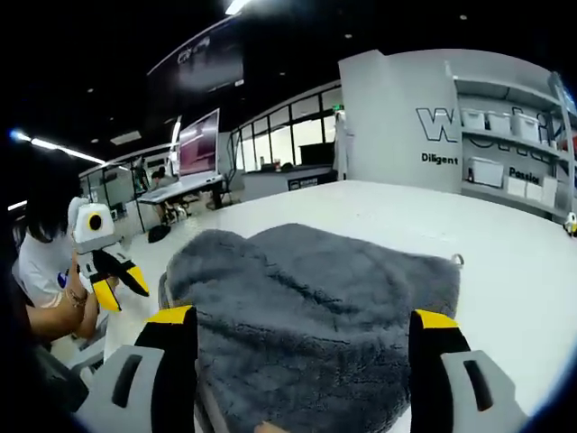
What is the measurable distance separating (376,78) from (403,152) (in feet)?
3.91

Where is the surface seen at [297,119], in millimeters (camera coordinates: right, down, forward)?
(-64, -2577, 4137)

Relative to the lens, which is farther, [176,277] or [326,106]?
[326,106]

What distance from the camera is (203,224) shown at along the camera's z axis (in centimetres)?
54.6

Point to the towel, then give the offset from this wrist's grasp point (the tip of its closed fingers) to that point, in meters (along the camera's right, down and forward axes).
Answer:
(315, 307), offset (0.004, 0.027, 0.052)

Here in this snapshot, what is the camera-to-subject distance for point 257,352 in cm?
12.6

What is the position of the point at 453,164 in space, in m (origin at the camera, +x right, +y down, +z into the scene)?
(1.940, -0.770, 1.743)

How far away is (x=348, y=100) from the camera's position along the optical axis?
237.4 cm

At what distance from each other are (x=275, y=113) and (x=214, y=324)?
216.52 inches

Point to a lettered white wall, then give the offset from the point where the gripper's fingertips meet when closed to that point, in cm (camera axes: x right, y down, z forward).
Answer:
(433,126), offset (170.8, -133.7, 165.5)

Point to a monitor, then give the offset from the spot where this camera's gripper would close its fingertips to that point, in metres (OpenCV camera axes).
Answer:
(198, 149), offset (-0.402, -0.348, 0.488)

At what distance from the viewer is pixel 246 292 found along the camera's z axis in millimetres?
203

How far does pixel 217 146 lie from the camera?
555 millimetres

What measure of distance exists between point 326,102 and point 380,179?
86.32 inches

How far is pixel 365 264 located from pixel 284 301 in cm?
11.3

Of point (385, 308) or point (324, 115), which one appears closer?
point (385, 308)

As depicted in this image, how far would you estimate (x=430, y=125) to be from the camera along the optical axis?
1803 mm

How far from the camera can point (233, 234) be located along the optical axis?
0.30m

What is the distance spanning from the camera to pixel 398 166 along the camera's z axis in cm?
234.5

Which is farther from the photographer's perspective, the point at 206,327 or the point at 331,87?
the point at 331,87
